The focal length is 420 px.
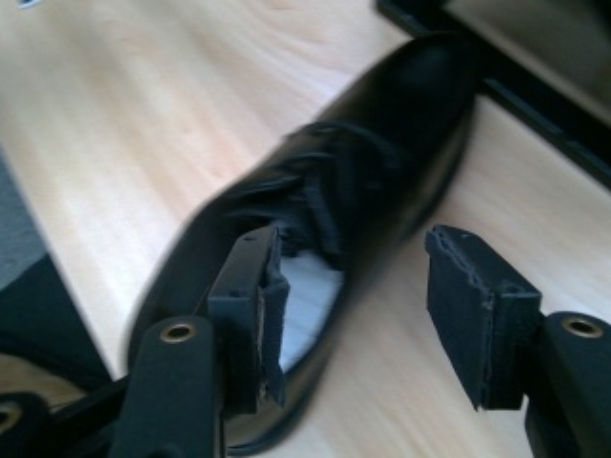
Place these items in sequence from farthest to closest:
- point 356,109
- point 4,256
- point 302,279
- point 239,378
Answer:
point 4,256
point 356,109
point 302,279
point 239,378

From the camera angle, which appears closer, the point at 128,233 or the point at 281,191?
the point at 281,191

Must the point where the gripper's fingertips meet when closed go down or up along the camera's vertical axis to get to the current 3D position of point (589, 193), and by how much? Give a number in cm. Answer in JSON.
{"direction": "up", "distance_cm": 2.8}

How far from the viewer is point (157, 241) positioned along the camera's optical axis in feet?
0.945

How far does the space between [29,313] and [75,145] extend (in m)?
0.156

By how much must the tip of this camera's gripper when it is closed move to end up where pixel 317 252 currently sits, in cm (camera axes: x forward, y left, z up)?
(5.8, 0.8, -0.3)

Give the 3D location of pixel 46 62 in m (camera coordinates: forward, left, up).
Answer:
(0.373, 0.228, 0.148)

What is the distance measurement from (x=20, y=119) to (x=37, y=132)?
0.083 feet

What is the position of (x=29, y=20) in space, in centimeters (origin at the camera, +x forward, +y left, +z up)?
(39.8, 25.9, 19.7)

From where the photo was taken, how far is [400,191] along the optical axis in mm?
198

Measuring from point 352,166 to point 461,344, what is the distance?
0.120m

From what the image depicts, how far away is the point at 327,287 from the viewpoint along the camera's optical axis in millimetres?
166

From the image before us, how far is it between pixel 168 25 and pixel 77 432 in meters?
0.377

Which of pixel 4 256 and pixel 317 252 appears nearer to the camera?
pixel 317 252

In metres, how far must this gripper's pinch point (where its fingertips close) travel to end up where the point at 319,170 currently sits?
0.077

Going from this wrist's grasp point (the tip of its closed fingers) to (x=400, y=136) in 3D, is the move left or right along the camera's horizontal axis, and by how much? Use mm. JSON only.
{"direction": "right", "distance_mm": 34}

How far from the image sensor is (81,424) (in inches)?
2.43

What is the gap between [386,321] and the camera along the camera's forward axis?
0.795 ft

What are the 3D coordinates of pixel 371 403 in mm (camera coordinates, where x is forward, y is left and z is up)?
(228, -37, -97)

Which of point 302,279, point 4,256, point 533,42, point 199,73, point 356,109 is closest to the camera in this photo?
point 302,279

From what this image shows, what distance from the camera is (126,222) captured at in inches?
11.73

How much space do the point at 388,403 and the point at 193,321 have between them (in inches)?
7.37

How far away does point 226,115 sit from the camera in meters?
0.318

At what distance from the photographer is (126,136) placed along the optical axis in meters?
0.326

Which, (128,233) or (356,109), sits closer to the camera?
(356,109)

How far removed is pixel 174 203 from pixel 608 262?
0.913ft

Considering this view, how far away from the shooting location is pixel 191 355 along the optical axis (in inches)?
2.47
